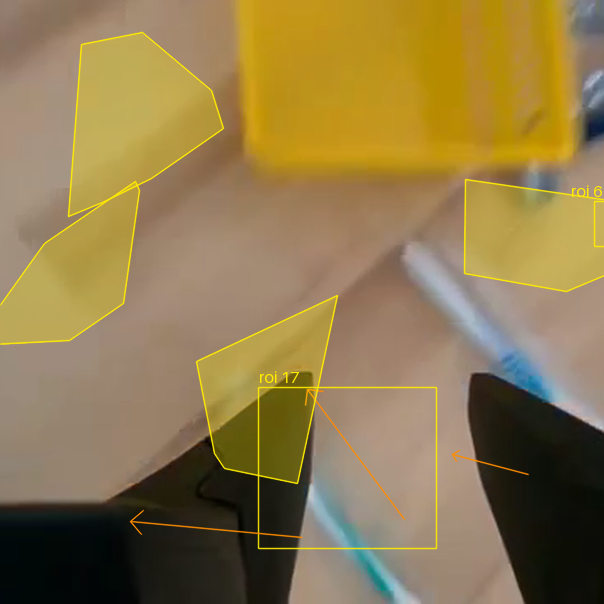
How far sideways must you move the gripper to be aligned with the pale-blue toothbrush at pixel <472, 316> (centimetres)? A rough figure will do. Right 4 centimetres.
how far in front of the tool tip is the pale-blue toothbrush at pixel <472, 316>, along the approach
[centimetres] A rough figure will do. Around 11 centimetres.
